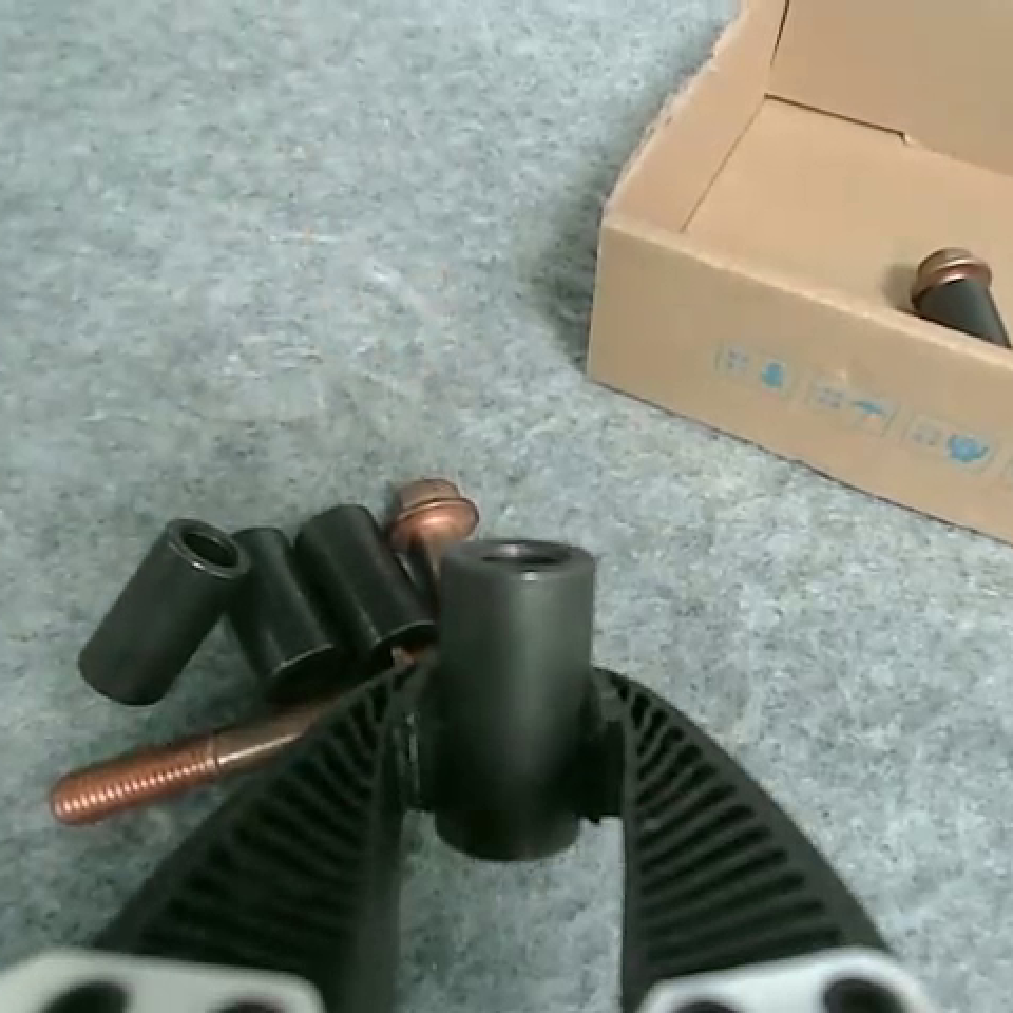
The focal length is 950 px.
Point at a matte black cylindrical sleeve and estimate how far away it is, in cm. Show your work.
Pixel: (184, 585)
Edges: (109, 696), (219, 533)
Span in pixels = √((219 - 109)² + (696 - 533)²) = 197 px
Actual span ≈ 3.6 cm
Depth = focal length · actual span / span in pixels = 950 · 3.6 / 197 = 17.4 cm
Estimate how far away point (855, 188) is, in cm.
29.5
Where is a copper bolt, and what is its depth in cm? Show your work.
Pixel: (437, 518)
Edges: (406, 551), (455, 485)
Span in pixels = √((455 - 406)² + (551 - 485)²) = 82 px
Actual span ≈ 1.8 cm
Depth = focal length · actual span / span in pixels = 950 · 1.8 / 82 = 20.9 cm
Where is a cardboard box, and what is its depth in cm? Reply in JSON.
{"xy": [849, 138], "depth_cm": 31.1}
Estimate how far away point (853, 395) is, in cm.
20.8
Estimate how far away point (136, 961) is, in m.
0.07
